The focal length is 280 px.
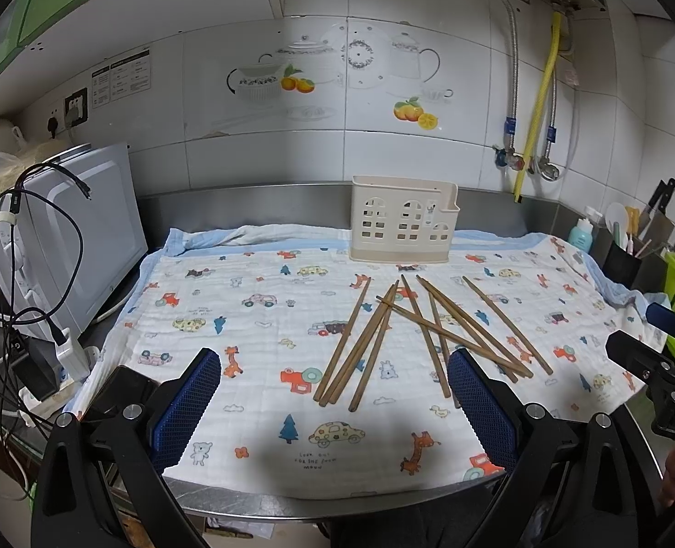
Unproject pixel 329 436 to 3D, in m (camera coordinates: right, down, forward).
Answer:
(-0.007, 0.152, 0.233)

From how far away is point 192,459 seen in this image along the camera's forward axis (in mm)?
193

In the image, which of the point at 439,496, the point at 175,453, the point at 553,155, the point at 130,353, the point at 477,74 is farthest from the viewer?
the point at 553,155

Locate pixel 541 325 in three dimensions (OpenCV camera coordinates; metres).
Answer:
(0.326, 0.082, 0.359)

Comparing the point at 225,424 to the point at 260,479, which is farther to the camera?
the point at 225,424

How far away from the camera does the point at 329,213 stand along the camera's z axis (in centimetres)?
57.3

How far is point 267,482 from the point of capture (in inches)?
7.39

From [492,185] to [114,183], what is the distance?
81.9 cm

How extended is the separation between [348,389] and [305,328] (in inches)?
4.25

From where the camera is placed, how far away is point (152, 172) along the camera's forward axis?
0.493 meters

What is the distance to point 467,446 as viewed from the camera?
216 millimetres

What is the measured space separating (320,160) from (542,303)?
0.511m

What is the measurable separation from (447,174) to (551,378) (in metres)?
0.479

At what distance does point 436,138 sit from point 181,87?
54.9 centimetres

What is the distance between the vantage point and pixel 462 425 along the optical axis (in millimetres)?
237

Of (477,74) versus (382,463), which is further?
(477,74)

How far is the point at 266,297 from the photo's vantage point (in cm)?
41.1

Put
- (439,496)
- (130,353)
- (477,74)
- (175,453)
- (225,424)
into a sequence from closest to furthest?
(175,453)
(439,496)
(225,424)
(130,353)
(477,74)

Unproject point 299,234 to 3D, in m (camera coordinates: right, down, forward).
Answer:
(-0.076, -0.078, 0.559)

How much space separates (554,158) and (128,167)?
1021mm

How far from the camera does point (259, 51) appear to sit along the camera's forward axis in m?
0.400

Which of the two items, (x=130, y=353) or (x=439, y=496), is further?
(x=130, y=353)

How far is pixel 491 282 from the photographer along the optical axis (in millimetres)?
459
